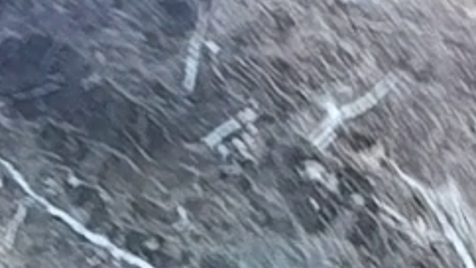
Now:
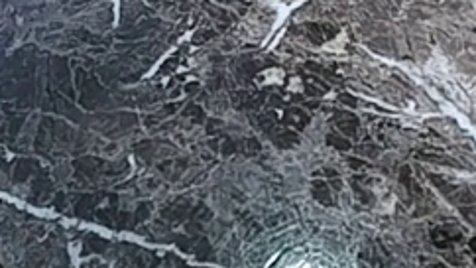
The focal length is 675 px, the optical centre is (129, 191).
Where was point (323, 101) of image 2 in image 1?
[350, 201]
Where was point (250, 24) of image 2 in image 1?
[304, 118]
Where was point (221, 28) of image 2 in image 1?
[279, 116]
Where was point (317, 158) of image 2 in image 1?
[336, 248]
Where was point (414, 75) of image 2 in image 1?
[429, 199]
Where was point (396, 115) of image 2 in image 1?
[408, 229]
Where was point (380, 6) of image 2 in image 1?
[415, 132]
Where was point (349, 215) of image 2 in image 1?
out of view
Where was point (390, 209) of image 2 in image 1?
out of view
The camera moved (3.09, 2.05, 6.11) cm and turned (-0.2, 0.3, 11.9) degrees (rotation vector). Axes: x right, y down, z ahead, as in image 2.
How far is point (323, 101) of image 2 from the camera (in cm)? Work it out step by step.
In image 1: (350, 201)
Lens distortion: too large to triangulate
Depth by eye: about 29.7 cm
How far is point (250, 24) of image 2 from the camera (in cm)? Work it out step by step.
In image 1: (304, 118)
Lens distortion: too large to triangulate
Depth by eye: about 34.4 cm
